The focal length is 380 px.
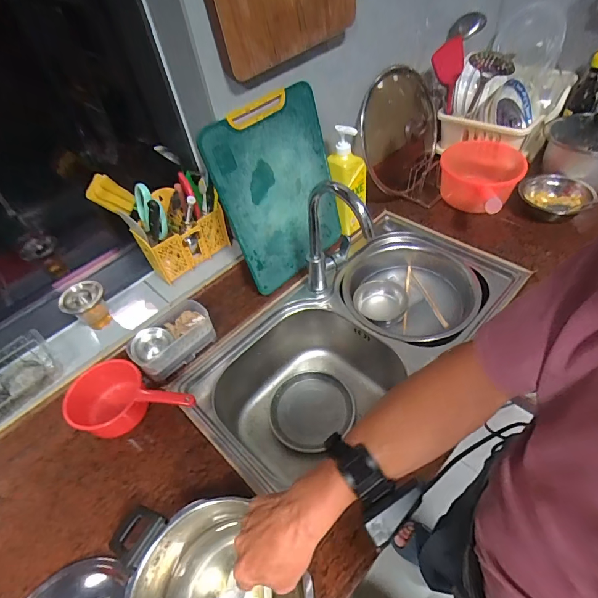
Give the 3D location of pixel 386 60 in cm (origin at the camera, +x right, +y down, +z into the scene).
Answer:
(24.1, -65.4, 104.0)

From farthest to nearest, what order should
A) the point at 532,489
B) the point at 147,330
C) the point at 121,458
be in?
the point at 147,330 > the point at 121,458 > the point at 532,489

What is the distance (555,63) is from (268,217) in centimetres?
100.4

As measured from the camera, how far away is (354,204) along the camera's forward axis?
71.4cm

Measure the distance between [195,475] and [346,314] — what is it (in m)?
0.456

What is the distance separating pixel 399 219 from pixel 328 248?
0.226 metres

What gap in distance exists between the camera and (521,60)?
121.7cm

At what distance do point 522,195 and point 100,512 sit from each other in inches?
46.57

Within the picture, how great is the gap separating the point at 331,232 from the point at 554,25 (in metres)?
1.063

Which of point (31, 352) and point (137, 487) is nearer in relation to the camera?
point (137, 487)

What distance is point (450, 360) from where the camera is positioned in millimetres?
405

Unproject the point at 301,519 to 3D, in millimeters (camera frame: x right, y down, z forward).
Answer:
(2, 217, 373)

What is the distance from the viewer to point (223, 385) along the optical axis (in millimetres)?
870

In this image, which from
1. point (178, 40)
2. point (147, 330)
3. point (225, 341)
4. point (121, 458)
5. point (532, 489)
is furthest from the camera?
point (225, 341)

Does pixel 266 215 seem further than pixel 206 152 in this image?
Yes

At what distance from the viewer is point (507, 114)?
3.589 ft

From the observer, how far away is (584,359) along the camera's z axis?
27.1 cm

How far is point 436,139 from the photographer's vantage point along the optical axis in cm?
112.7

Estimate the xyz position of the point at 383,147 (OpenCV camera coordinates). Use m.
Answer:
(0.251, -0.448, 1.122)

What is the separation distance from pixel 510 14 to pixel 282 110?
0.946 meters

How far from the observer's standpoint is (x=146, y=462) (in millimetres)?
686

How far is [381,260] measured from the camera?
103.2 cm
